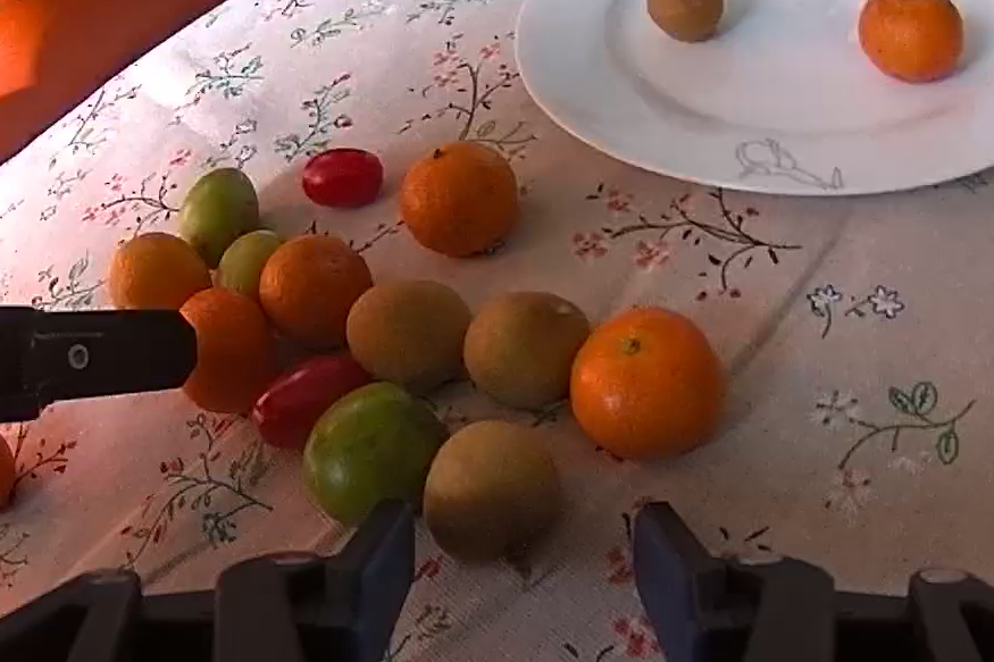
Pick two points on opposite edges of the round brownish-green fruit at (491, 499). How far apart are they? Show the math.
True span ≈ 2.8 cm
Edges: (479, 422), (501, 556)
Span in the image = √((501 - 479)² + (556 - 422)²) = 136 px
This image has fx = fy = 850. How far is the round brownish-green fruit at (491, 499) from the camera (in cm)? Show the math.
Distance from the camera = focal length · true span / span in the image = 850 · 2.8 / 136 = 17.5 cm
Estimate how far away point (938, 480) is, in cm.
15.9
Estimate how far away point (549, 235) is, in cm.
23.5
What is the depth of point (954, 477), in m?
0.16
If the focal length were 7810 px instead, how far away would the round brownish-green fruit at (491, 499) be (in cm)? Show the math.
Distance from the camera = focal length · true span / span in the image = 7810 · 2.8 / 136 = 160.8 cm
